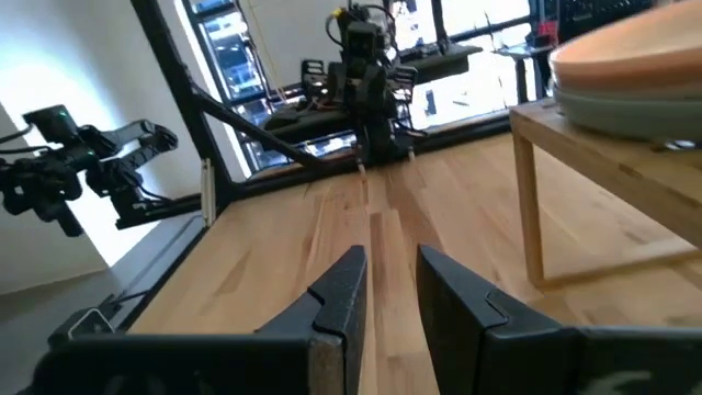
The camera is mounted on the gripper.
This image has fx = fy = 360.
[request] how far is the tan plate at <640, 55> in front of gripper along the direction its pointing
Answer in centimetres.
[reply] Approximately 6.4cm.
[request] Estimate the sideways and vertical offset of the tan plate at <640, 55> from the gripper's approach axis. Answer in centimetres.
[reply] It's 10.8cm to the right and 6.0cm up in the gripper's frame.
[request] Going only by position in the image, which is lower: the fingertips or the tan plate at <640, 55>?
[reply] The fingertips are lower in the image.
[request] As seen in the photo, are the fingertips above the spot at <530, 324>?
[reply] Yes.
